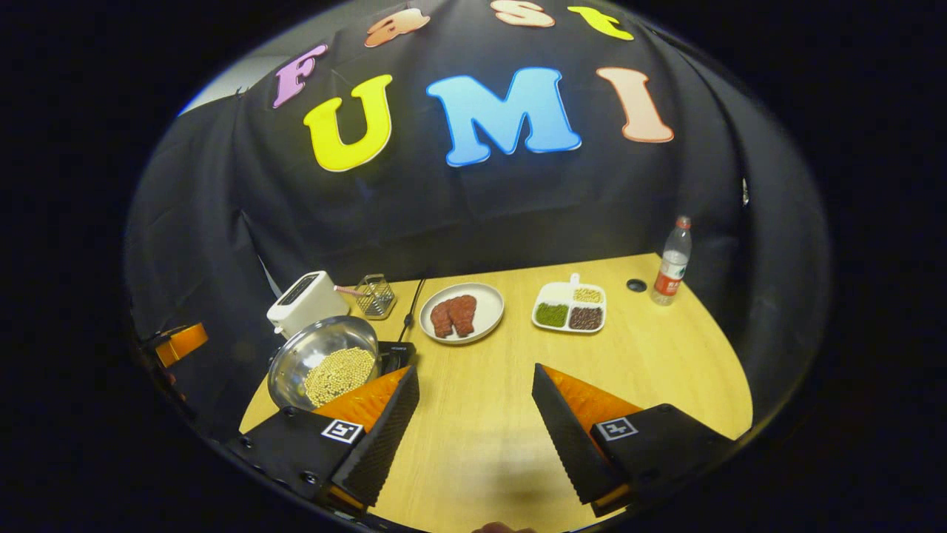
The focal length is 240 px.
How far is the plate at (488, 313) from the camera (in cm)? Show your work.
Actual span ~ 20.4 cm
Edge pixels: (419, 313), (502, 313)
Span in the image = 502 - 419 = 83 px
Distance = focal length * actual span / span in the image = 240 * 20.4 / 83 = 59.0 cm
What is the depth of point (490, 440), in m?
0.28
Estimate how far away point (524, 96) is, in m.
0.43
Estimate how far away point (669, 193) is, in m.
0.50
